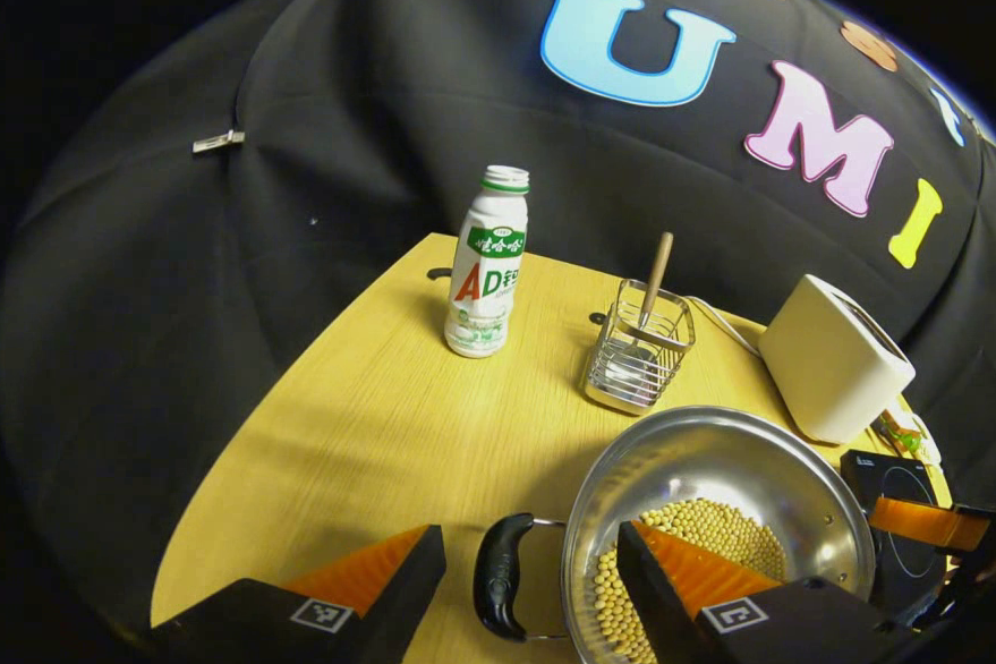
How wide is the bottle from the gripper's point of view?
A. 0.8 centimeters
B. 2.9 centimeters
C. 5.4 centimeters
D. 1.5 centimeters
C
Order the toaster and the bottle by distance to the camera: which is closest?
A. the bottle
B. the toaster
A
